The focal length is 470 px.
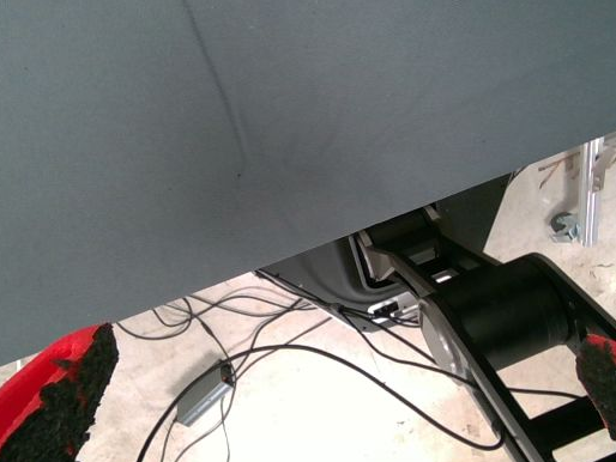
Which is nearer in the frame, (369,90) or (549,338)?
(369,90)

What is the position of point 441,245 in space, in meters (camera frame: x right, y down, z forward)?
(0.261, 0.029, 0.916)

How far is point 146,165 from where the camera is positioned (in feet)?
0.85

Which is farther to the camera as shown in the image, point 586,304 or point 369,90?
point 586,304

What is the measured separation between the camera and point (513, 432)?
1.539 ft

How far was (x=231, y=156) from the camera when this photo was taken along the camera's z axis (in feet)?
0.89

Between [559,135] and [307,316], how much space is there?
4.151 feet

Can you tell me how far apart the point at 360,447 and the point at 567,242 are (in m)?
1.13

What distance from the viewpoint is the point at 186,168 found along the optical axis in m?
0.27

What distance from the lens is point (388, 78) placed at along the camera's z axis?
0.27 meters

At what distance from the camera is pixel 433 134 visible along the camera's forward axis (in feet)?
0.97

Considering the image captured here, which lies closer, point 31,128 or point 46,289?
point 31,128

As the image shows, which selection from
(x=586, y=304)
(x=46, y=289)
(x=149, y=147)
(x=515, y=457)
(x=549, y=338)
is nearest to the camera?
(x=149, y=147)

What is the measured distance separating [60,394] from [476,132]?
11.26 inches

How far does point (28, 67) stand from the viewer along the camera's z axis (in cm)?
22.6

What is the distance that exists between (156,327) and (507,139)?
4.366 feet

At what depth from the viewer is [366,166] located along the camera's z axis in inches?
11.56

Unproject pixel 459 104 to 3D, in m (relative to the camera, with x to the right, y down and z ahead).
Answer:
(0.094, -0.078, 0.291)

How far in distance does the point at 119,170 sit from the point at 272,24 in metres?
0.12

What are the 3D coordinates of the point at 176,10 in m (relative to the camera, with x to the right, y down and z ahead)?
(-0.065, -0.109, 0.230)

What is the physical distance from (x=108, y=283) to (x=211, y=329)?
1239mm

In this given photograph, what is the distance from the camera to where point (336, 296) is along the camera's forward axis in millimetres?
1065

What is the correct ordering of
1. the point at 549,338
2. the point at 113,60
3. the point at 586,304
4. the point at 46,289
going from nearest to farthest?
the point at 113,60, the point at 46,289, the point at 586,304, the point at 549,338
